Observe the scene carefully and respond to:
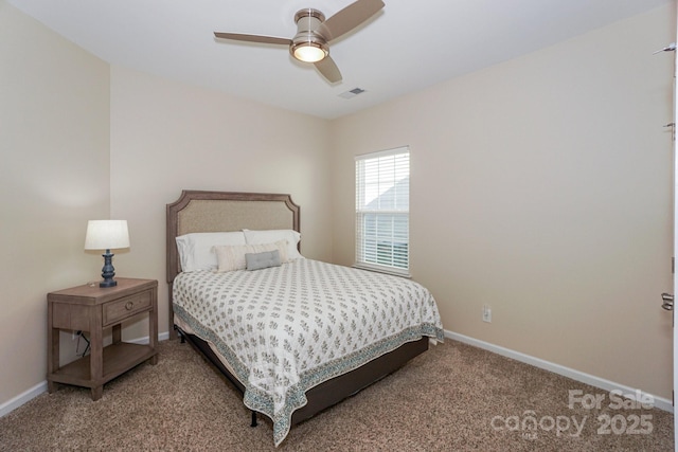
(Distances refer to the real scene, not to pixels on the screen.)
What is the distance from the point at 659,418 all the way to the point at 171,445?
9.63 ft

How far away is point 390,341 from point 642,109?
7.59ft

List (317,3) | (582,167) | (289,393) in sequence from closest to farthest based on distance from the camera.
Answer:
(289,393), (317,3), (582,167)

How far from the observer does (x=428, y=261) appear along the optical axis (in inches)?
136

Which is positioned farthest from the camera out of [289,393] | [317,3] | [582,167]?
[582,167]

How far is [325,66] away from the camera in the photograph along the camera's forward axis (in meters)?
2.28

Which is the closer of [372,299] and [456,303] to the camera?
[372,299]

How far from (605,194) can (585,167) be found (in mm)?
236

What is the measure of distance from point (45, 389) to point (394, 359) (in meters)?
2.52

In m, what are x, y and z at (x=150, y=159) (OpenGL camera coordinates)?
(-1.84, 0.65, -3.11)

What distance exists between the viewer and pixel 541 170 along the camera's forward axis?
2584 mm

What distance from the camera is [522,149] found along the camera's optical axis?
8.81ft

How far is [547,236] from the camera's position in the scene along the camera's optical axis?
8.44 feet

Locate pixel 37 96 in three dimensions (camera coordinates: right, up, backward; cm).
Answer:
(-211, 91, -223)

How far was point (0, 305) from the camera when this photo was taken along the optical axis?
201 centimetres

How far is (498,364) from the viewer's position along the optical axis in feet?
8.77

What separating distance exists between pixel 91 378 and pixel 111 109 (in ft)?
7.34

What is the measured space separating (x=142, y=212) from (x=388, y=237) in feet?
8.73

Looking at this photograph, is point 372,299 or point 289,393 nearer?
point 289,393

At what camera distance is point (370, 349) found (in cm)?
217

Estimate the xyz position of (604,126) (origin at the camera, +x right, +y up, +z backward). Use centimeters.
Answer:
(190, 71, -227)

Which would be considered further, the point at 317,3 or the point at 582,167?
the point at 582,167

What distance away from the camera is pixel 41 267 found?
227 cm
